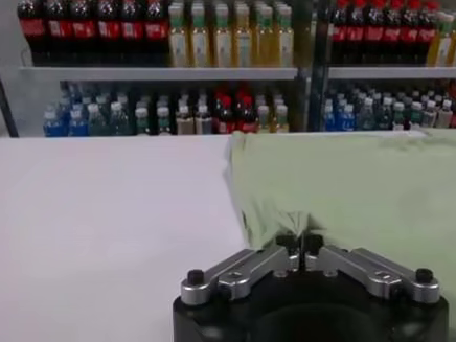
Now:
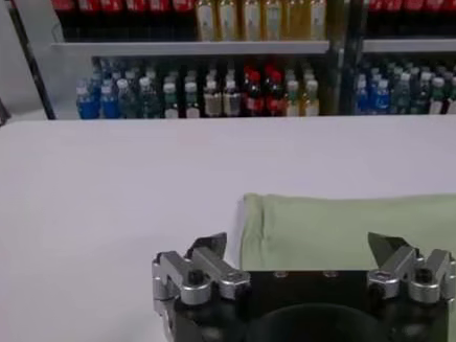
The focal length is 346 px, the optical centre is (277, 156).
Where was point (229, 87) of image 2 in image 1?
[201, 111]
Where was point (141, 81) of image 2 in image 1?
[112, 105]
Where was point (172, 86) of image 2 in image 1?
[144, 110]
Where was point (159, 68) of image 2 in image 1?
[130, 93]
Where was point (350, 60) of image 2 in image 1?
[318, 86]
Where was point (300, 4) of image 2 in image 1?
[269, 34]
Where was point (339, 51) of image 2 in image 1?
[306, 80]
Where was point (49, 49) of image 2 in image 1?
[17, 73]
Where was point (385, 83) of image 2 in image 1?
[350, 107]
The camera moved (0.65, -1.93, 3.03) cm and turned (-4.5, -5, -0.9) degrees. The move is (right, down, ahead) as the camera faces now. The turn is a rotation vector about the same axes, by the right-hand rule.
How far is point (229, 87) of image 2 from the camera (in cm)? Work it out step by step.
In image 1: (201, 111)
Lens distortion: small
Without the rotation = (201, 111) rotated by (4.5, 5, 0.9) degrees = (232, 83)
Disparity in y = 83 - 87 = -4 px, too small to triangulate
Depth ~ 121.2 cm
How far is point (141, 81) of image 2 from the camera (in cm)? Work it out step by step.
In image 1: (112, 105)
Lens distortion: small
Without the rotation = (112, 105) rotated by (4.5, 5, 0.9) degrees = (147, 77)
Disparity in x = 147 - 141 = 6 px, too small to triangulate
Depth ~ 118.7 cm
